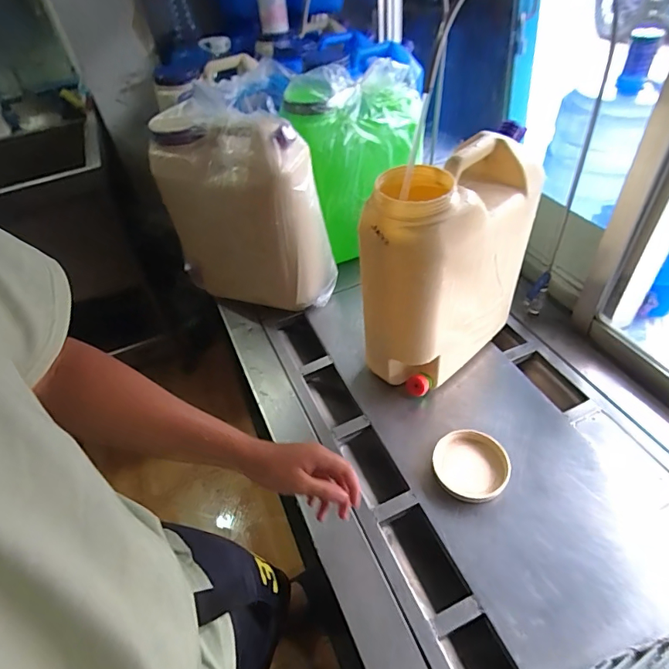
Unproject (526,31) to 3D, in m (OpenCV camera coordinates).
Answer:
(0.655, -1.034, 1.508)

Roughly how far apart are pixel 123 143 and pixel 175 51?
1.355 feet

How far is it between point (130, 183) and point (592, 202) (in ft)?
5.716

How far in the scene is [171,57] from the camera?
161.8cm

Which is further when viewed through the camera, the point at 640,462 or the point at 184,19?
the point at 184,19

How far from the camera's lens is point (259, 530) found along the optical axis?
1.367 metres

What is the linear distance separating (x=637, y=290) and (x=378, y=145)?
26.79 inches

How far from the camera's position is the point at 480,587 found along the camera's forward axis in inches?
26.00

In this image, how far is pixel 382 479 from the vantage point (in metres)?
0.876

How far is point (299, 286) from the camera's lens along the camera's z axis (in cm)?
107.3

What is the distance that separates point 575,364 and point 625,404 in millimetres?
126

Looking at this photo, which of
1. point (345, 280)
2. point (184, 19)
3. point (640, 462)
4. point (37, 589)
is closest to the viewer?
point (37, 589)

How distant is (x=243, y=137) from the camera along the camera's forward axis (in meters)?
0.890

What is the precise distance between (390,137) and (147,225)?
4.443 feet

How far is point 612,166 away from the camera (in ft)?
3.158

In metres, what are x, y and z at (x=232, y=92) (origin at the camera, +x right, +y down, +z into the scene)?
(-0.259, -0.614, 1.120)

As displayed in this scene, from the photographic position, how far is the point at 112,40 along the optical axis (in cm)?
157.0

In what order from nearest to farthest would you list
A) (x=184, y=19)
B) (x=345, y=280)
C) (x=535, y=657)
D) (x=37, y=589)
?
(x=37, y=589) < (x=535, y=657) < (x=345, y=280) < (x=184, y=19)

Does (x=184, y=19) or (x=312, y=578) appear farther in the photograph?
(x=184, y=19)

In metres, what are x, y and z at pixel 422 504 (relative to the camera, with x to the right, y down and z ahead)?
(0.149, 0.290, 0.754)

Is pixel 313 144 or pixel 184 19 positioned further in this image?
pixel 184 19

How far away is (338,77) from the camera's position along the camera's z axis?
3.314 ft

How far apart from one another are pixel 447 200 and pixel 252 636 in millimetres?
634
